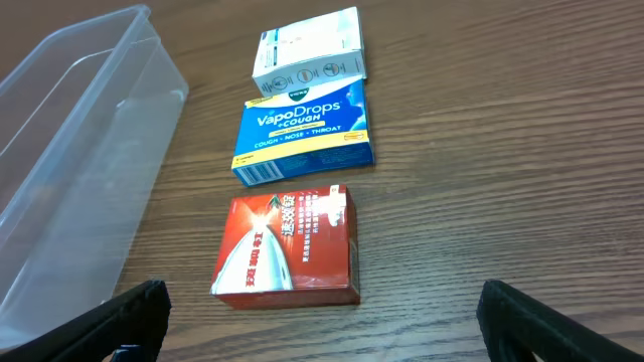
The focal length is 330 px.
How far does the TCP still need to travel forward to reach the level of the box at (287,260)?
3.4 in in the pointing direction.
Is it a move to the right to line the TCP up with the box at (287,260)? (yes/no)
no
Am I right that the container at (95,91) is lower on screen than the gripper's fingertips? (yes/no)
No.
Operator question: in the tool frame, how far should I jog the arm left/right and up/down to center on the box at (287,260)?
Go 0.8 in to the left and 2.2 in down.
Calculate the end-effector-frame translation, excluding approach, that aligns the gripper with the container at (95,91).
6.9 in to the left and 1.2 in up.
